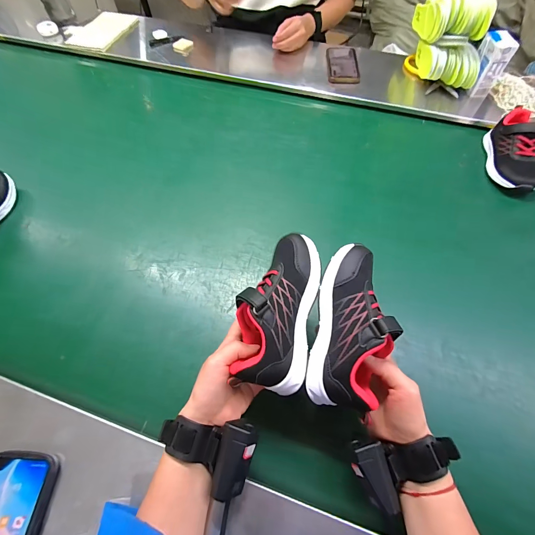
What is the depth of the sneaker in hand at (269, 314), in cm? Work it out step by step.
Endpoints: (292, 232), (269, 390)
True size ≈ 18.1 cm
Apparent size = √((292 - 269)² + (390 - 232)²) = 160 px
Focal length ≈ 290 px
Depth = focal length · true size / apparent size = 290 · 18.1 / 160 = 32.8 cm
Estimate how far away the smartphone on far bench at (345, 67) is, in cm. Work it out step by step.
Endpoints: (343, 46), (343, 84)
True size ≈ 9.9 cm
Apparent size = 84 - 46 = 38 px
Depth = focal length · true size / apparent size = 290 · 9.9 / 38 = 75.6 cm
